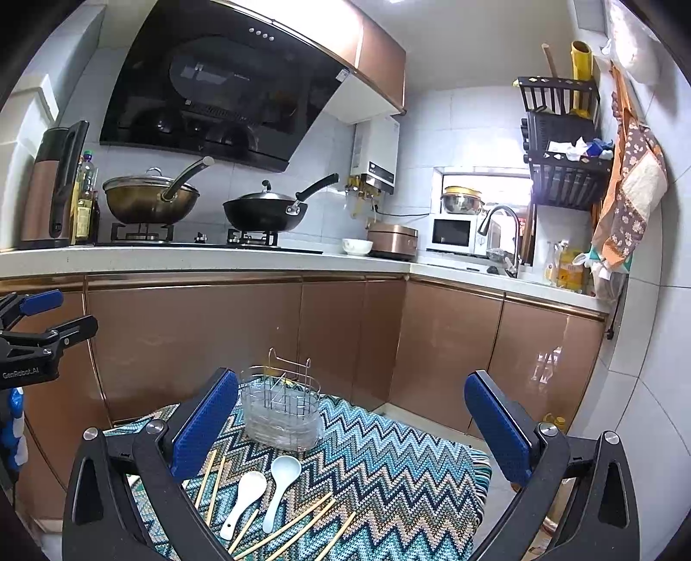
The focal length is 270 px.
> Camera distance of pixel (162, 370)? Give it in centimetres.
Roughly 46.4 cm from the viewpoint.
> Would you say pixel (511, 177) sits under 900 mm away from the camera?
no
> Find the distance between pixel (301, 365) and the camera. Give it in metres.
Maybe 0.764 m.
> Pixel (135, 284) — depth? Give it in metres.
Around 0.398 m.
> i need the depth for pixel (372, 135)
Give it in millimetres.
The camera is 1458 mm from pixel (372, 135).
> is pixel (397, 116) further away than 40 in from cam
yes
